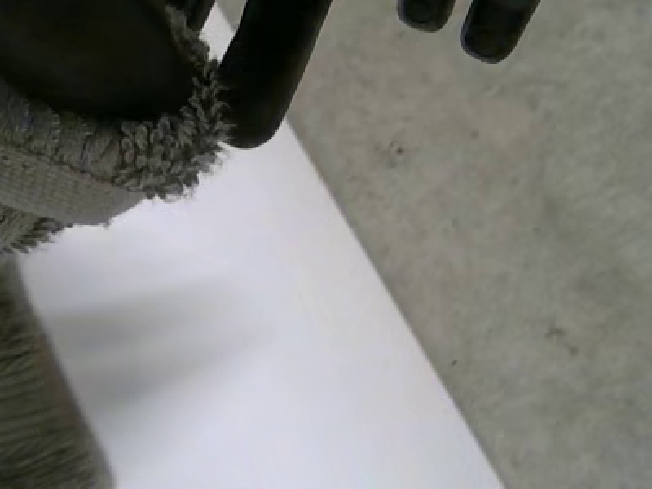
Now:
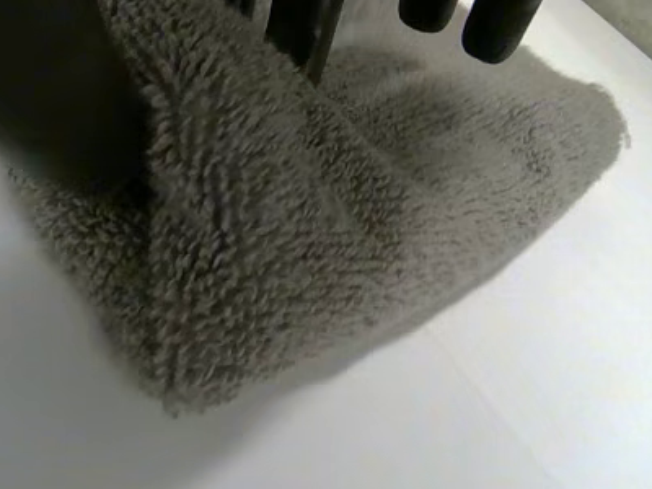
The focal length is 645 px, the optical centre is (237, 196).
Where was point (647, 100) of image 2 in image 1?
[279, 215]
